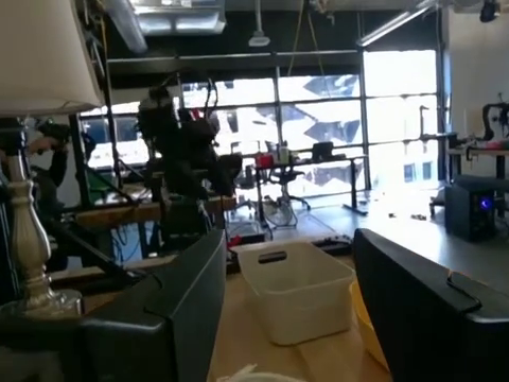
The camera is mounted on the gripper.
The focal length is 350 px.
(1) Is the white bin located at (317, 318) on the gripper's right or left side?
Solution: Right
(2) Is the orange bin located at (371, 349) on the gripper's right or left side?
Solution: Right
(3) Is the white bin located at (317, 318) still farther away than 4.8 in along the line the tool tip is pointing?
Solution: Yep
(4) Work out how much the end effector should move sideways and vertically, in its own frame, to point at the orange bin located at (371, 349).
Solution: Right by 4.7 in and down by 10.8 in
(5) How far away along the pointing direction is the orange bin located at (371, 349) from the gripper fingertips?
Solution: 9.1 in
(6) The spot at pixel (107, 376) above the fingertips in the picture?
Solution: Nope
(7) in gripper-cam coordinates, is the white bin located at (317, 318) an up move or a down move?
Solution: Down
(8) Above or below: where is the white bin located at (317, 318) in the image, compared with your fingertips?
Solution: Below
